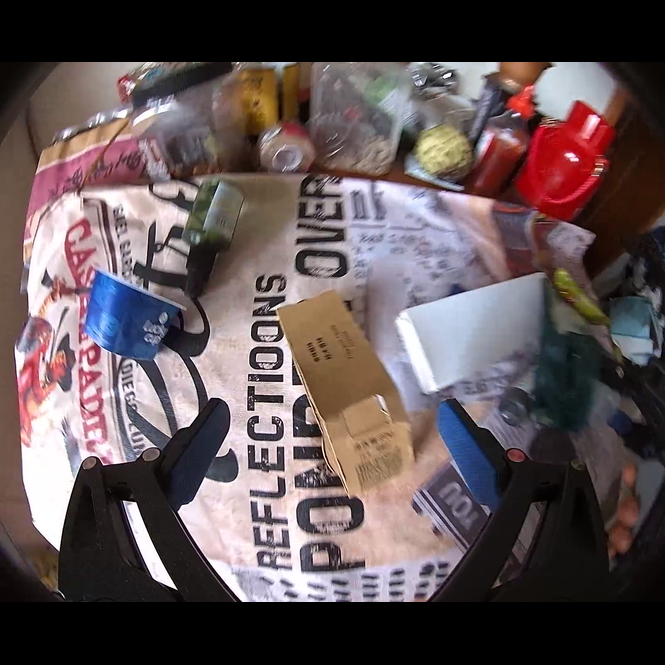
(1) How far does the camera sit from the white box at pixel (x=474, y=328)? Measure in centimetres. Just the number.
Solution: 14.1
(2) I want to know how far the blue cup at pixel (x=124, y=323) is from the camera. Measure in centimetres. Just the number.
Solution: 10.9
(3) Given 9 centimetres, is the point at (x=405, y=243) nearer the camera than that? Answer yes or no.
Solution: no
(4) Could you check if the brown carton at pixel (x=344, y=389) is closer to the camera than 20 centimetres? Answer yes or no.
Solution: yes
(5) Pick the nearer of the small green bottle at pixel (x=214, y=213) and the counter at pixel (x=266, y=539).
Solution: counter
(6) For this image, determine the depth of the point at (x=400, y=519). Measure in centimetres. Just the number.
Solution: 12.3
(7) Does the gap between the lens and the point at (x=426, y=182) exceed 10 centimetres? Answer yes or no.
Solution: yes
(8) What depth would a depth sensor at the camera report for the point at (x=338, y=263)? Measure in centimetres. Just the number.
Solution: 18.8
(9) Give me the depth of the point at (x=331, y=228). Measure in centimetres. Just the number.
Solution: 20.1
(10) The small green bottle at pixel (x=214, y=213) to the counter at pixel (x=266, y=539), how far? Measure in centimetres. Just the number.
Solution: 21.9
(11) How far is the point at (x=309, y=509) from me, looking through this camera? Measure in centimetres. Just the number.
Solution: 12.4
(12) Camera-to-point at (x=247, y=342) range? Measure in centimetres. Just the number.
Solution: 16.1
